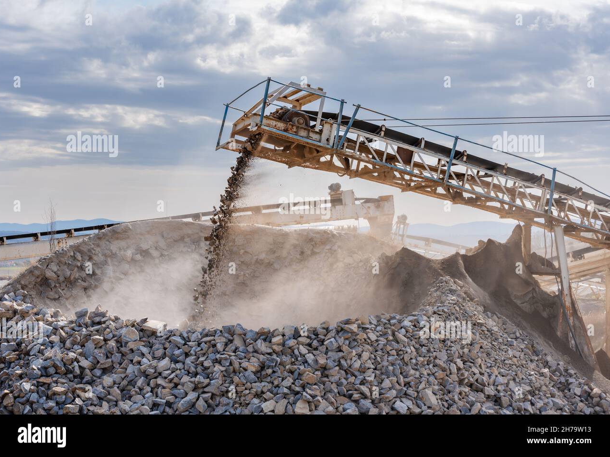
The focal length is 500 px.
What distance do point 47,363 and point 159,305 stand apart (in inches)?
232

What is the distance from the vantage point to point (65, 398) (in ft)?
29.0

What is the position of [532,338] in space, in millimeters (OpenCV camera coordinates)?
(5706, 2771, 12662)

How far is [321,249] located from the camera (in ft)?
57.2

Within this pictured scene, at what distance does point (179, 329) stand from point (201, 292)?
381 centimetres

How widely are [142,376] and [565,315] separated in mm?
11289

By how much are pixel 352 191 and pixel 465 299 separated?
861cm

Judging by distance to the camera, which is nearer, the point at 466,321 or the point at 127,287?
the point at 466,321

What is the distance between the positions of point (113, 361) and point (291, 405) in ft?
11.8

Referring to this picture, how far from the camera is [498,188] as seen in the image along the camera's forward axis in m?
14.3

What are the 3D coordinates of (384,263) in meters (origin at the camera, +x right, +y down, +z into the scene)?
(2.33, 1.03, 14.87)

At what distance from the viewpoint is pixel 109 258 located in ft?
50.8

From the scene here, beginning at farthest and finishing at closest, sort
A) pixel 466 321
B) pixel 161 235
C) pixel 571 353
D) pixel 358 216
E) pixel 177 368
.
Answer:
1. pixel 358 216
2. pixel 161 235
3. pixel 571 353
4. pixel 466 321
5. pixel 177 368

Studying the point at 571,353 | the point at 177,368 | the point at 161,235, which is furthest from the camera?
the point at 161,235

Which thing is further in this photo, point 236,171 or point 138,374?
point 236,171

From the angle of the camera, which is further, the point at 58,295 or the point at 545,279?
the point at 545,279

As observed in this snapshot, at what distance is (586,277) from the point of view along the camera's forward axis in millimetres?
22887

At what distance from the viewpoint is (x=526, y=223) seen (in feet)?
49.5

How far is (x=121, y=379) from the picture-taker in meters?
9.18

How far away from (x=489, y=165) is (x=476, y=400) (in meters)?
7.07

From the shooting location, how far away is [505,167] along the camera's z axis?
14.2m

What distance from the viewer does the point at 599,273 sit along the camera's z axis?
70.1 feet
